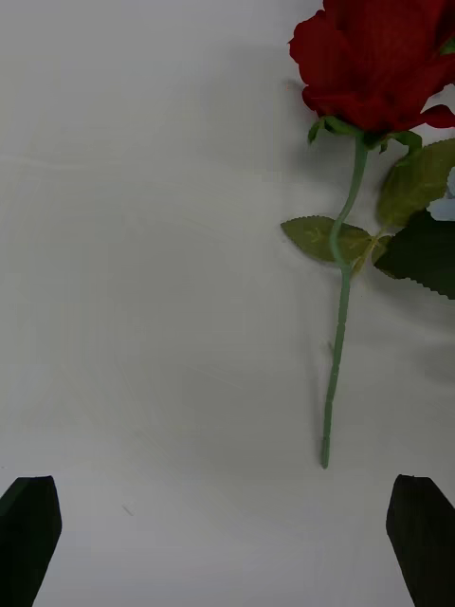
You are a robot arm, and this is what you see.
nearer the camera? pixel [376, 606] or pixel [252, 341]
pixel [252, 341]
Quick one: depth of pixel [36, 573]? Use mm.
around 94 millimetres
distance camera pixel [390, 319]
Use mm.
around 281 millimetres
From where this photo was taken, how far away is pixel [252, 289]? Use mm.
around 261 millimetres
